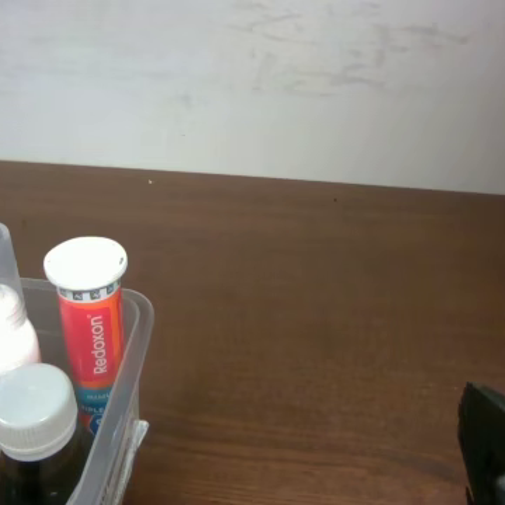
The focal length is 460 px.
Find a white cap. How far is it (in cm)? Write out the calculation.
Location: (31, 404)
Edge pixels: (32, 365), (32, 460)
Size in the image = 460 − 365 = 95 px
Actual size ≈ 3.3 cm
Depth = focal length × actual size ÷ size in the image = 460 × 3.3 ÷ 95 = 16.0 cm
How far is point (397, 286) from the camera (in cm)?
41.8
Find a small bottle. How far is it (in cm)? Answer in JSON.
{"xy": [44, 441], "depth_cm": 15.7}
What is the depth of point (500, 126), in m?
0.569
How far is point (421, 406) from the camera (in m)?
0.304
